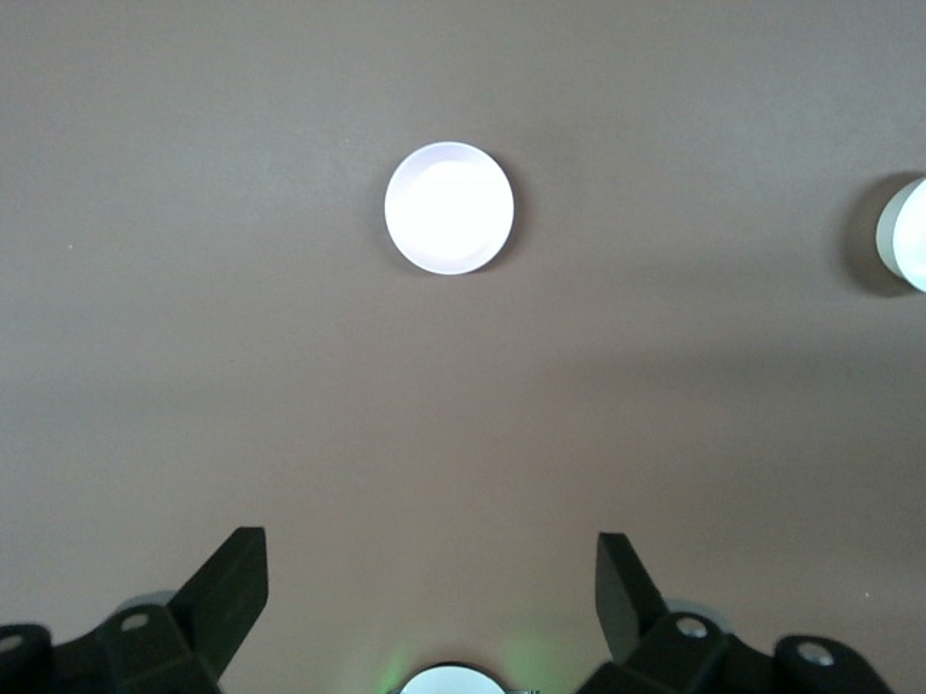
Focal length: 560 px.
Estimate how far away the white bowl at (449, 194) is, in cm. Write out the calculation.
Real span ~ 12.3 cm
Opposite edges: (449, 142), (449, 273)
Span in the image = 273 - 142 = 131 px
Depth = focal length * real span / span in the image = 560 * 12.3 / 131 = 52.6 cm
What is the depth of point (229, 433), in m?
0.636
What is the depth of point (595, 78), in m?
0.522
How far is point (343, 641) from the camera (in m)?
0.692
